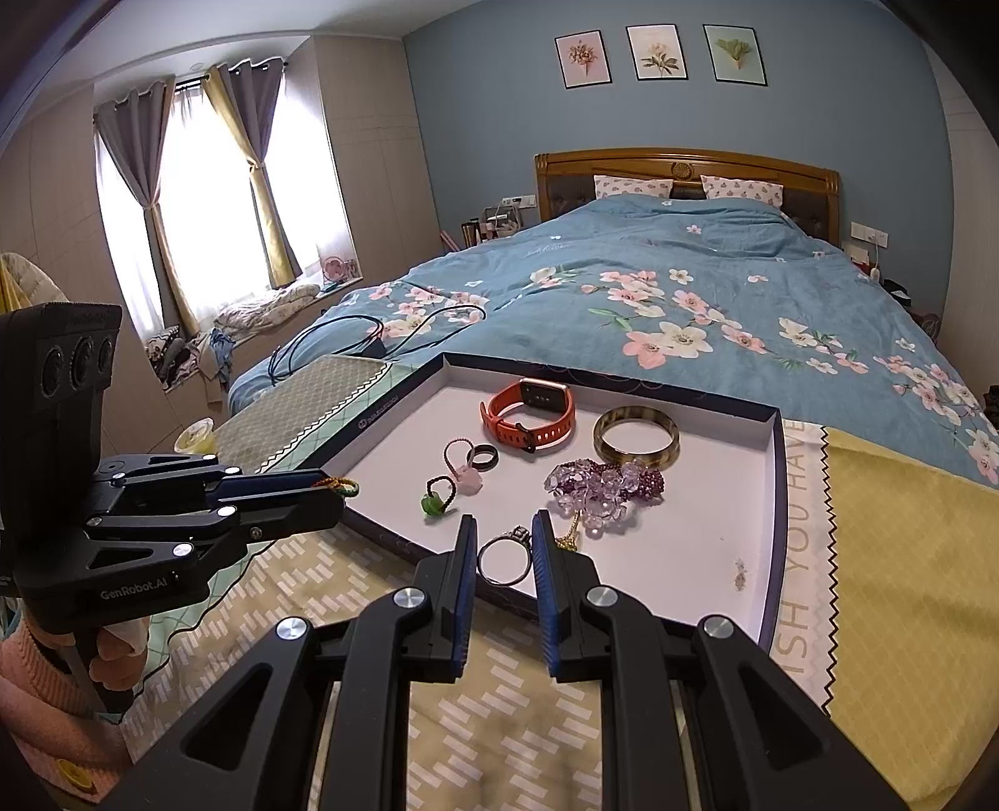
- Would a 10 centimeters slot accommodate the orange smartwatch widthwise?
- yes
